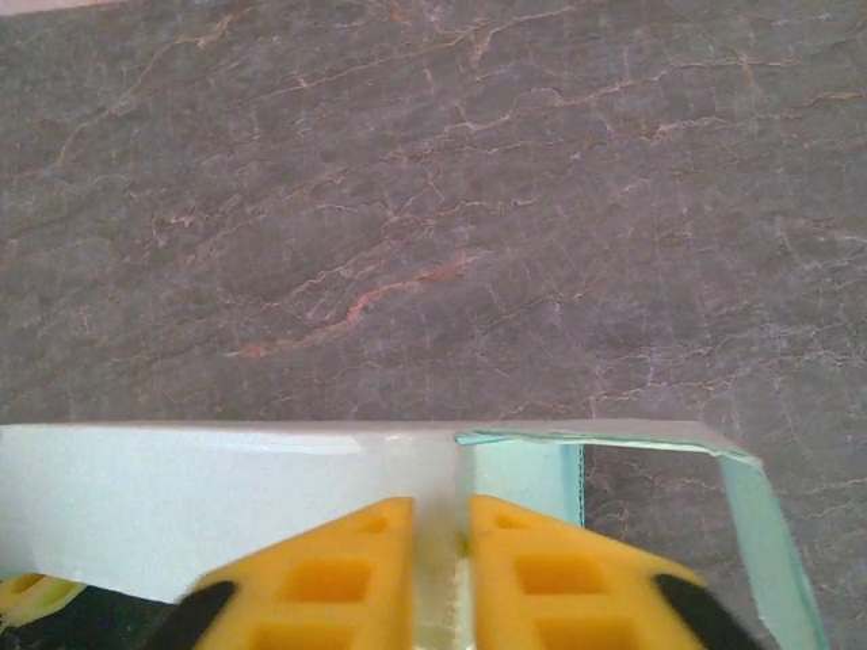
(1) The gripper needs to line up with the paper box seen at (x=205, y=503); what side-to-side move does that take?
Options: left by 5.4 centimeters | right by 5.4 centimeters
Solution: left by 5.4 centimeters
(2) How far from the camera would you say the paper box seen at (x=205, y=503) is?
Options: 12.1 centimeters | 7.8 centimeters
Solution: 12.1 centimeters
